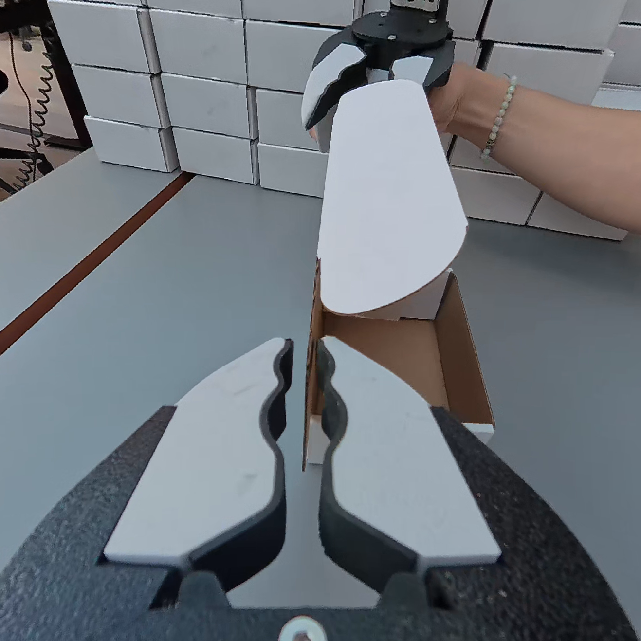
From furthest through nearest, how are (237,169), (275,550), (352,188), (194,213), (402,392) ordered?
(237,169) > (194,213) > (352,188) > (402,392) > (275,550)

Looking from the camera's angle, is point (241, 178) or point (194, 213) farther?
point (241, 178)

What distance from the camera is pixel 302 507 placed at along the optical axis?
227mm

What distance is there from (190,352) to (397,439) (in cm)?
26.4

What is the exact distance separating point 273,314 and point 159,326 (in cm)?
9.9

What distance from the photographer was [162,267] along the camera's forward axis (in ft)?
1.30

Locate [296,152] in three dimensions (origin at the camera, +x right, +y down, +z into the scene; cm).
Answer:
(-3.0, -19.0, 48.8)

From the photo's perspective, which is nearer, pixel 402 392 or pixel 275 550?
pixel 275 550

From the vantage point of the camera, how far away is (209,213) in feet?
1.57

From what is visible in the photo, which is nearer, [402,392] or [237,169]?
[402,392]

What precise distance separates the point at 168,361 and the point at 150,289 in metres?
0.10

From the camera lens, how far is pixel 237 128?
49.1 cm

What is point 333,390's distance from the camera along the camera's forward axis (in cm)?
9.8

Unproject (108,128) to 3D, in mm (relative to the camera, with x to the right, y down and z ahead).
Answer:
(-269, -238, 525)

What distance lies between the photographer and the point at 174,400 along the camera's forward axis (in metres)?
0.28

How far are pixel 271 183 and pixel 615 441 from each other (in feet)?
1.47

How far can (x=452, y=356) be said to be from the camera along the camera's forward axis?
0.30m

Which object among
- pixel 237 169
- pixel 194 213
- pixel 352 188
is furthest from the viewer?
pixel 237 169

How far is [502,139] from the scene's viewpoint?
1.316 ft

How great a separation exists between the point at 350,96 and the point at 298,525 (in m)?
0.26

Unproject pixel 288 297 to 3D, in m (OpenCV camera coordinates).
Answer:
(-0.031, -0.019, 0.376)

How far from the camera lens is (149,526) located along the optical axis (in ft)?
0.20

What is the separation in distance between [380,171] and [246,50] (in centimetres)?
35.3
